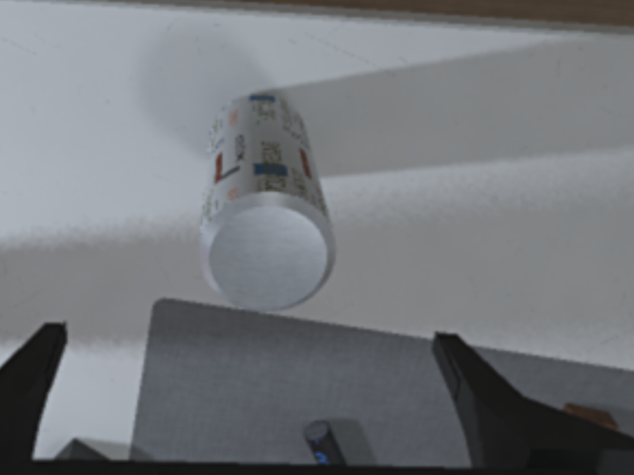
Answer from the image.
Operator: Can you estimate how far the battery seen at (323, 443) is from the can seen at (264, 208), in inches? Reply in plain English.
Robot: distance from the can seen at (264, 208) to the battery seen at (323, 443) is roughly 10.1 inches
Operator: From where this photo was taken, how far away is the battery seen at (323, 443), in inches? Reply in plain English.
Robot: The battery seen at (323, 443) sits 18.6 inches from the camera.
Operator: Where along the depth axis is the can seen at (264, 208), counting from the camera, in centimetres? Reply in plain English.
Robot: The distance from the camera to the can seen at (264, 208) is 26.2 centimetres.
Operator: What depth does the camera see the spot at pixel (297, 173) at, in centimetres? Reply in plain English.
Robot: The z-distance from the camera to the spot at pixel (297, 173) is 28.8 centimetres.
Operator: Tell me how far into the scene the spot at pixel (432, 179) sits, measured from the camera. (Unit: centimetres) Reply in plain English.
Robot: Seen from the camera, the spot at pixel (432, 179) lies at a depth of 41.3 centimetres.
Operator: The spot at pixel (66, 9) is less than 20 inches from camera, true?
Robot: yes
